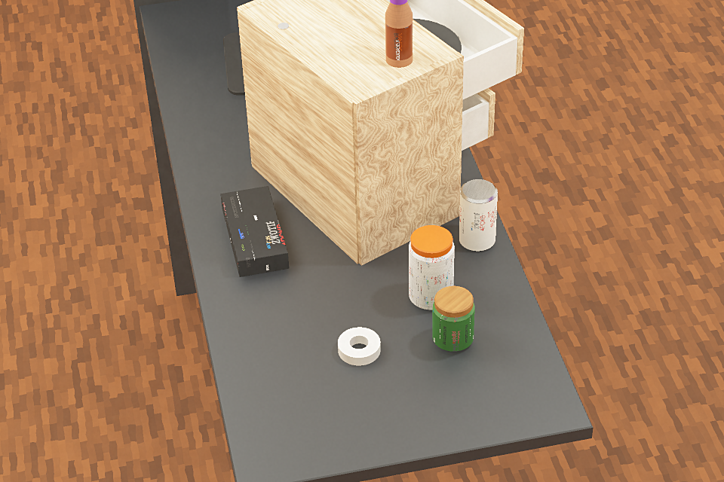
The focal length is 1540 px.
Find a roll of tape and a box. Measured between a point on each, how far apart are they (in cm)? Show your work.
Roll of tape: pixel (360, 354), depth ≈ 257.1 cm
Box: pixel (254, 231), depth ≈ 278.0 cm
Offset in the image plane ≈ 28.2 cm
Depth offset = 278.0 - 257.1 = 20.9 cm
Straight-line distance = √(offset in the image plane² + depth offset²) = √(28.2² + 20.9²) = 35.1 cm
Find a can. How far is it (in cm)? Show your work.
Pixel: (477, 215)
Opposite edges: (477, 251), (479, 179)
Size in the image = √((479 - 477)² + (251 - 179)²) = 72 px
True size ≈ 13.2 cm
Distance from the camera = focal length · true size / size in the image = 1540 · 13.2 / 72 = 282.3 cm
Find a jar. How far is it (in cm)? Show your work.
Pixel: (430, 264)
Opposite edges: (431, 225), (431, 309)
Size in the image = 309 - 225 = 84 px
True size ≈ 15.0 cm
Distance from the camera = focal length · true size / size in the image = 1540 · 15.0 / 84 = 275.0 cm
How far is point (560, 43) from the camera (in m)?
4.823
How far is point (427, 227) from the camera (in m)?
2.626
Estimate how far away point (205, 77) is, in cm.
320.5
